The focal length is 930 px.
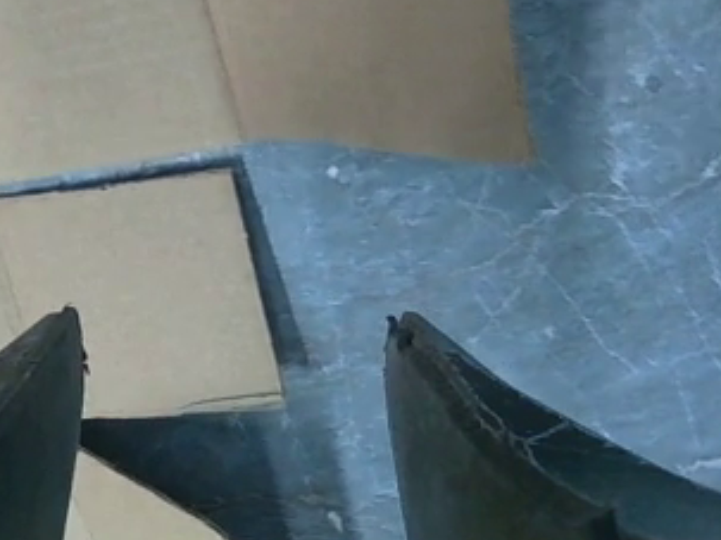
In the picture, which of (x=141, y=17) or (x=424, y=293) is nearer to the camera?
(x=141, y=17)

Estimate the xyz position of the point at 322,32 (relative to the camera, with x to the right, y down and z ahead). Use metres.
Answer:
(-0.007, -0.043, 0.167)

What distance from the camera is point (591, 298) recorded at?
7.40 inches

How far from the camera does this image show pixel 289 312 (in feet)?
0.653

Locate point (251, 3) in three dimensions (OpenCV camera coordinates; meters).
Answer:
(-0.020, -0.048, 0.166)

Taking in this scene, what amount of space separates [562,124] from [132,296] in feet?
0.317

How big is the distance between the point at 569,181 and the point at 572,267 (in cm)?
1.8

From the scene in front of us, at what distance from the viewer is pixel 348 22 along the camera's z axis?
16.5cm

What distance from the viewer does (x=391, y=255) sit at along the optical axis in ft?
0.618

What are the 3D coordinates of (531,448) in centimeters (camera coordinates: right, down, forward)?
(1.6, 1.7, 9.4)

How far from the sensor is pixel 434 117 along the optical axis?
0.566 feet

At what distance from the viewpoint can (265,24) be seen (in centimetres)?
16.7

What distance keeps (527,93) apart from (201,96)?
6.0 centimetres

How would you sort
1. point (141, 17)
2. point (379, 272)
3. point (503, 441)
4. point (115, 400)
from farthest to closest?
point (115, 400) > point (379, 272) > point (141, 17) > point (503, 441)

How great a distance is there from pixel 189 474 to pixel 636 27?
0.469ft

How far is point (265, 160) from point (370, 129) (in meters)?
0.022

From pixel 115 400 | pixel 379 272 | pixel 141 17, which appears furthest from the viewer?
pixel 115 400

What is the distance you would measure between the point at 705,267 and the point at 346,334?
71mm

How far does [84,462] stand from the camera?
0.727ft

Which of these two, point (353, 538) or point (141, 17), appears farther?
point (353, 538)

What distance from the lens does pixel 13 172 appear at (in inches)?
7.47

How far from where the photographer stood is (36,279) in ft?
0.663

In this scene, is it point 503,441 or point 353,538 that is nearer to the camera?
point 503,441
